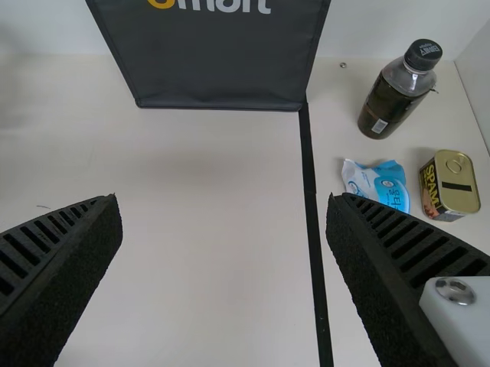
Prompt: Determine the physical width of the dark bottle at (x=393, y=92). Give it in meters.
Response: 0.072

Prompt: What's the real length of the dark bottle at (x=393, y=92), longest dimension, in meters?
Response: 0.167

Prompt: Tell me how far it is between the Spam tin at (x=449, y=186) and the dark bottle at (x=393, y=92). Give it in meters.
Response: 0.157

